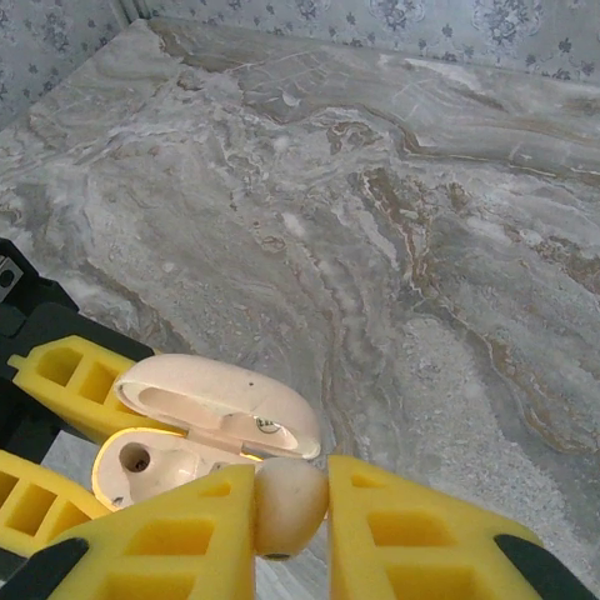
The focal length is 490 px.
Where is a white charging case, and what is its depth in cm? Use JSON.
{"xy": [226, 424], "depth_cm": 12.8}
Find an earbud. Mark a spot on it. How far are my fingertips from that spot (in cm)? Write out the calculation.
Where the fingertips would meet: pixel (290, 485), depth ≈ 9.3 cm
Earbud: pixel (290, 488), depth ≈ 8.6 cm
Ahead = object depth - fingertip depth = 8.6 - 9.3 = -0.7 cm
Right of the fingertips ≈ 0.0 cm
Down from the fingertips ≈ -0.2 cm
Distance = √(ahead² + right² + down²) = √((-0.7)² + 0.0² + (-0.2)²) = 0.7 cm
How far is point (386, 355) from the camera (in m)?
0.338
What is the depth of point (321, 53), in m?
0.562
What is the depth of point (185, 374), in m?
0.117
